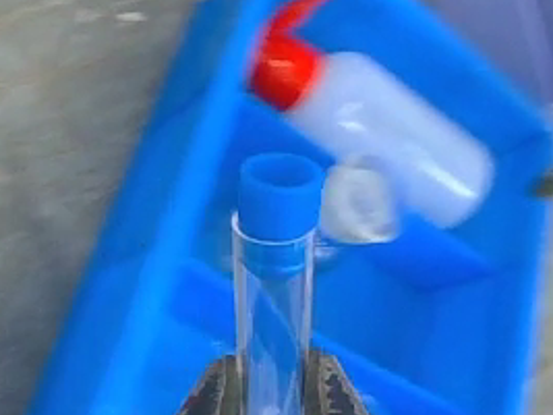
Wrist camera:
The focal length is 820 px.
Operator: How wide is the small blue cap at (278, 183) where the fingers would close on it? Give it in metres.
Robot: Close to 0.012m.
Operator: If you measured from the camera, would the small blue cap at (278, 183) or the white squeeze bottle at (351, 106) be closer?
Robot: Closer: the small blue cap
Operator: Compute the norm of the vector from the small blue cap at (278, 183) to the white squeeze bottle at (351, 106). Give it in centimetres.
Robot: Estimated: 28.8cm.
